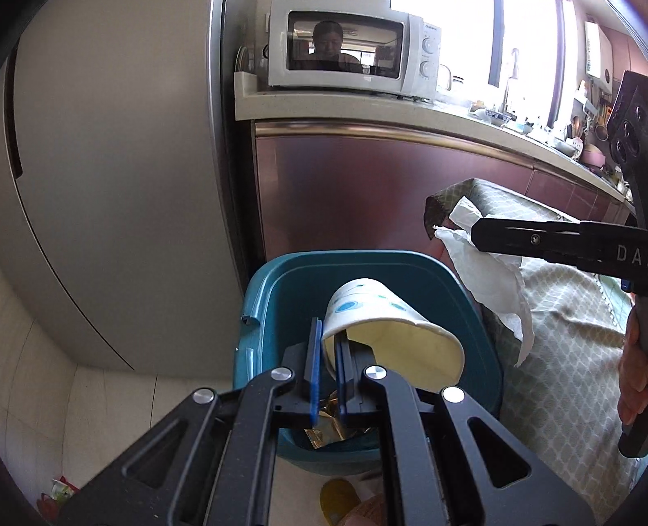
Depth of the fridge seen at column 118, row 181 from the viewer, in cm? Answer in JSON.
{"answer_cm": 28.8}

depth of the spot at column 483, row 269
In cm, please. Answer in JSON.
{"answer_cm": 17.8}

Quick one: depth of the spot at column 163, row 168, in cm? Answer in JSON.
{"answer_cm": 30.2}

Guess how far the spot at column 133, row 244 is from the lens. In cm, please. Answer in JSON.
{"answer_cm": 37.2}

Could you estimate how far the spot at column 228, row 364 is from the camera, in cm? Answer in JSON.
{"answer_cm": 71.5}

Say the depth of the spot at column 328, row 182. In cm, please. Answer in JSON.
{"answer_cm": 46.9}

